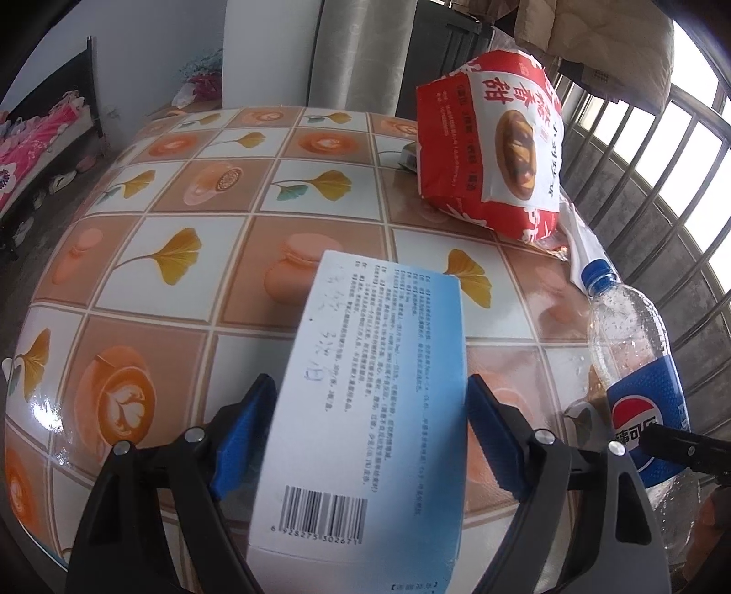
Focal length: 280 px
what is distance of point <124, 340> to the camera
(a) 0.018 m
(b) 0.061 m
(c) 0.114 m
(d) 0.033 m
(c)

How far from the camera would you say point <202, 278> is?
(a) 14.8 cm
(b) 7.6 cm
(a)

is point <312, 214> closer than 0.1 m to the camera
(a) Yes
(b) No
(b)

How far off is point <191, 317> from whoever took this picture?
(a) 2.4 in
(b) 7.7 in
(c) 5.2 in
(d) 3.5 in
(c)

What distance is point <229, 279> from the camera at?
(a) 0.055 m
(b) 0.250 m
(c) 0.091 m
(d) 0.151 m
(d)

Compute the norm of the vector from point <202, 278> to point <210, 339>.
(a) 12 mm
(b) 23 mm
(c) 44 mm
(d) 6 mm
(c)

